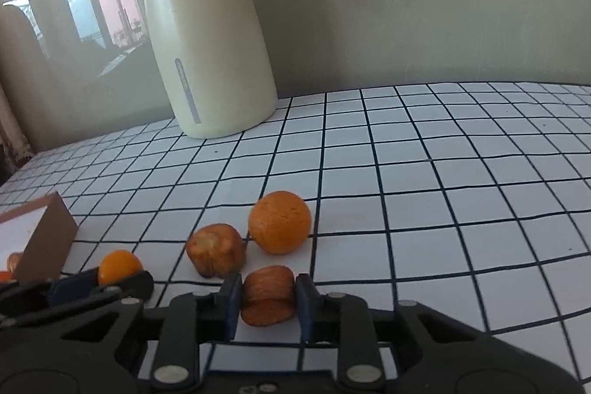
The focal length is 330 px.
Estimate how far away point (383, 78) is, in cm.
41.8
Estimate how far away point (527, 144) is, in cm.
22.9
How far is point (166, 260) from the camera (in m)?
0.22
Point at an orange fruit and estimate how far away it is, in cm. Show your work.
Position in the image: (280, 219)
Opposite edges: (258, 244), (302, 200)
Apparent span = sqrt((302 - 258)^2 + (244 - 200)^2) = 62 px
Physical span ≈ 3.7 cm
Distance = focal length * physical span / apparent span = 330 * 3.7 / 62 = 19.7 cm
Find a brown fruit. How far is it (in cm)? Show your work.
Position in the image: (216, 247)
Opposite edges: (192, 263), (242, 239)
Apparent span = sqrt((242 - 192)^2 + (263 - 239)^2) = 55 px
Physical span ≈ 3.4 cm
Distance = focal length * physical span / apparent span = 330 * 3.4 / 55 = 20.4 cm
